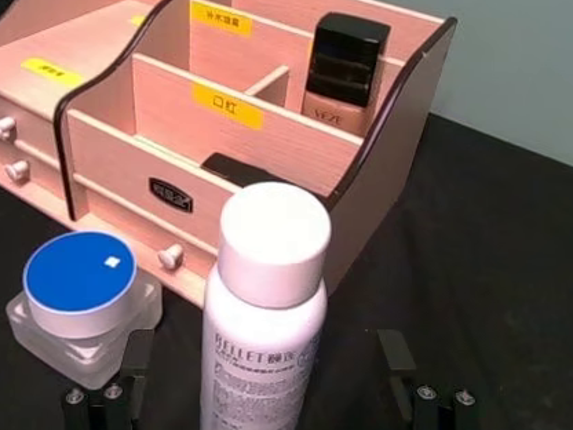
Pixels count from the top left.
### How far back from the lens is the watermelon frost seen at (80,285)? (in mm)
Approximately 252 millimeters

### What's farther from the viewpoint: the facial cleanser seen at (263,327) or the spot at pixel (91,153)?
The spot at pixel (91,153)

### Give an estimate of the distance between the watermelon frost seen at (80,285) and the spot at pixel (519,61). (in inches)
Approximately 15.9 inches

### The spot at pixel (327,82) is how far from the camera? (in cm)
Approximately 30.2 centimeters

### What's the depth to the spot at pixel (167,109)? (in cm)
Approximately 33.7 centimeters

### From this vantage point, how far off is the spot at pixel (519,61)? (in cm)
Approximately 47.1 centimeters

